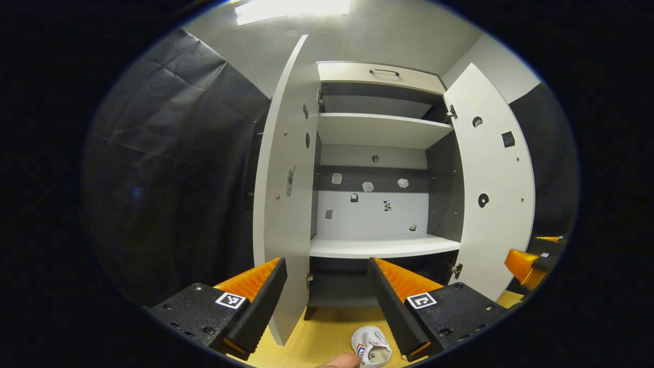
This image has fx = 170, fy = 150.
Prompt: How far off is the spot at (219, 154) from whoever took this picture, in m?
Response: I'd say 0.686 m.

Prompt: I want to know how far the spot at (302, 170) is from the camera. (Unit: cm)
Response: 32.0 cm.

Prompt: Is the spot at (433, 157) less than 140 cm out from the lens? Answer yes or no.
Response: yes

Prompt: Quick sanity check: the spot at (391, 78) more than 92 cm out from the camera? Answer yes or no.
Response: no

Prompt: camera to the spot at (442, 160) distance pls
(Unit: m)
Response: Roughly 0.540 m.

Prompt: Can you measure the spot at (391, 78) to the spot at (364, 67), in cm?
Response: Around 11.5 cm, point to point.

